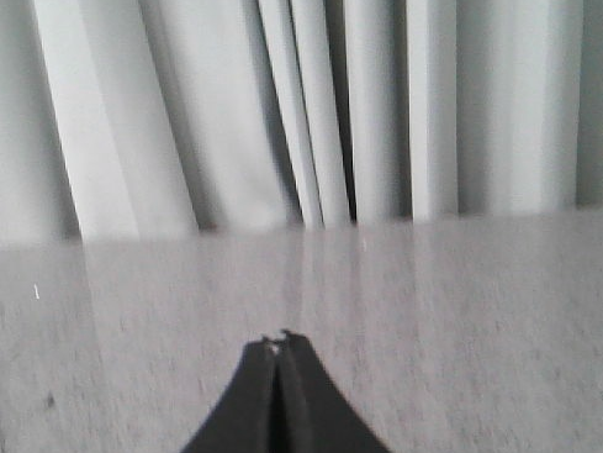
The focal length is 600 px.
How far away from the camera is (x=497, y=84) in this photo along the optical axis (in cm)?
62.4

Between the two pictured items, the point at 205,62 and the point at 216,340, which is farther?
the point at 205,62

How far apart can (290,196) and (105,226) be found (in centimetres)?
20.5

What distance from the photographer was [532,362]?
0.35 m

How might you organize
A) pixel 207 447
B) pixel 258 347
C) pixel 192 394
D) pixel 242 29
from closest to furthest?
pixel 207 447 < pixel 258 347 < pixel 192 394 < pixel 242 29

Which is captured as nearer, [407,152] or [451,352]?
[451,352]

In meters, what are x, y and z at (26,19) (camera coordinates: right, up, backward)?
(-0.290, 0.218, -0.630)

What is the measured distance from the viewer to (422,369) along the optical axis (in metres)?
0.35

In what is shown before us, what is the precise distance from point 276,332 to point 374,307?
0.07 m

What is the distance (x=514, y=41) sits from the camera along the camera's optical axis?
0.61 m

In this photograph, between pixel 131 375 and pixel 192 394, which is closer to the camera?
pixel 192 394

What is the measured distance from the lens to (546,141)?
62.9 centimetres

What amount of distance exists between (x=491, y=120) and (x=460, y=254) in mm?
186

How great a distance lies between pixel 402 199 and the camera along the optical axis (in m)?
0.67

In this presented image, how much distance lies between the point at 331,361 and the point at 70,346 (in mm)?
184

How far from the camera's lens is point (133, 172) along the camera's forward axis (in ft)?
2.07

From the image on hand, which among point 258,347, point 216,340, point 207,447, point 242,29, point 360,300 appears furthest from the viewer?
point 242,29

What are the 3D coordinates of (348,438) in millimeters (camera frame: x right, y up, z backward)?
(6, -27, -79)

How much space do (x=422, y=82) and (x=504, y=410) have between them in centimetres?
39.3

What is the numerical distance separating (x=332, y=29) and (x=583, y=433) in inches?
18.09

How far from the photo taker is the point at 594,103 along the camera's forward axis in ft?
2.06

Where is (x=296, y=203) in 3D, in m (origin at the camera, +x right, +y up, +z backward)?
(-0.006, 0.026, -0.669)

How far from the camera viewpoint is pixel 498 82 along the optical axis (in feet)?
2.04
